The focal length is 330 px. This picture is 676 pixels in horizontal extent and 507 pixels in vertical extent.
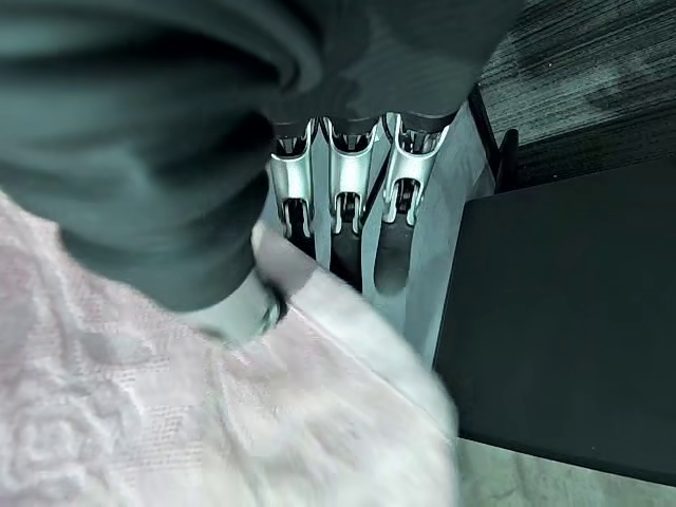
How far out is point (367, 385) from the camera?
0.118 metres

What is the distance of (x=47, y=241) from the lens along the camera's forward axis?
0.405ft

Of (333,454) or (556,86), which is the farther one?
(556,86)

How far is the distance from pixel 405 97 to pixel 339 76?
2.1cm

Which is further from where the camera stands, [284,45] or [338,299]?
[338,299]

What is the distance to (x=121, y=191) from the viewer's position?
0.046 metres

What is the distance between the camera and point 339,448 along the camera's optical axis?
0.121m

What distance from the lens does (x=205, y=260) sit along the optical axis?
0.214 feet

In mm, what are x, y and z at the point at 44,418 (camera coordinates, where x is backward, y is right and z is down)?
(-120, -100, 54)

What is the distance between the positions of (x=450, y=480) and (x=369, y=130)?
0.125 meters

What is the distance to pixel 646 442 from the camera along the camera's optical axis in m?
0.255

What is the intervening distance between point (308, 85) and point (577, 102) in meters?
0.816

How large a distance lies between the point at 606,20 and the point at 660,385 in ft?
1.964

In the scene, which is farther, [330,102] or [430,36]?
[330,102]

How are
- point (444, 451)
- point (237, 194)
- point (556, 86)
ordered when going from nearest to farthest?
point (237, 194) → point (444, 451) → point (556, 86)

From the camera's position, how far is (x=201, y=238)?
0.060m

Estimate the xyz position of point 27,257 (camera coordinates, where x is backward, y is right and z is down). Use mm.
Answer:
(-126, -112, -5)

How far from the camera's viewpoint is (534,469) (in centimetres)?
28.5

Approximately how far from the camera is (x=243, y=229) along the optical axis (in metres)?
0.069

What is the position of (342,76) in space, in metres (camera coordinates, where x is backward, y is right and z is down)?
(-0.076, 0.005, -0.044)

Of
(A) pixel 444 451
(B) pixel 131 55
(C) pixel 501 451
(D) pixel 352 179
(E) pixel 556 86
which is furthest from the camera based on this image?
(E) pixel 556 86

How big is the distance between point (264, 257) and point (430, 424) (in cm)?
8.1

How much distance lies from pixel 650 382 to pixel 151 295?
38.4cm
